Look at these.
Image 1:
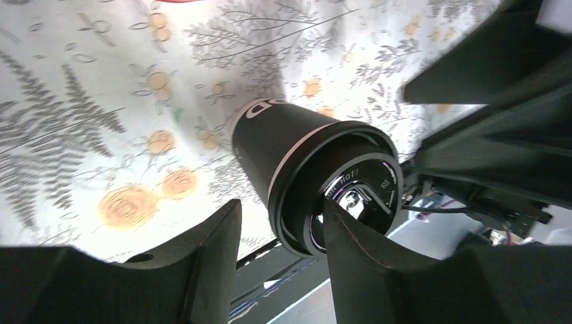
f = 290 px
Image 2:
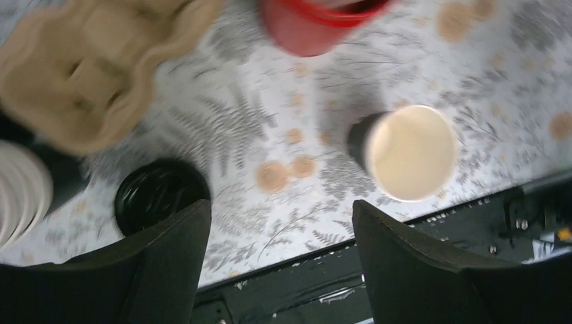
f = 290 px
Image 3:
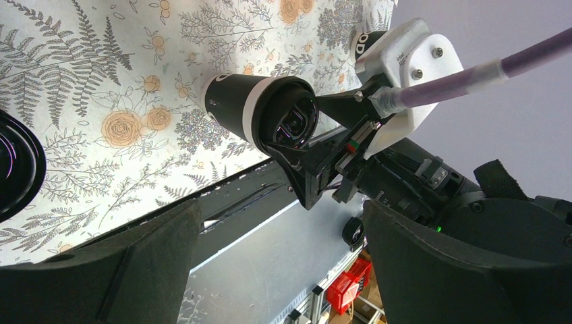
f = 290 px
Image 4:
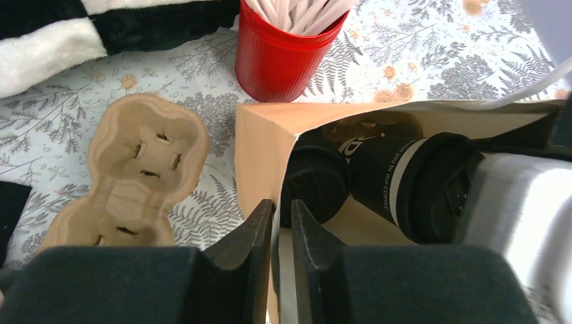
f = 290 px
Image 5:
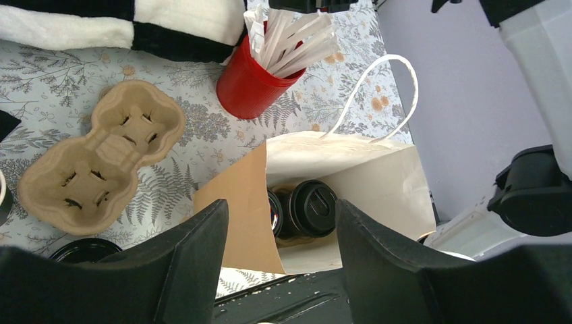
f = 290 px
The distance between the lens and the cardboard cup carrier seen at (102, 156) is fourteen inches.
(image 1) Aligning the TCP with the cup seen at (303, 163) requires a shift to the right.
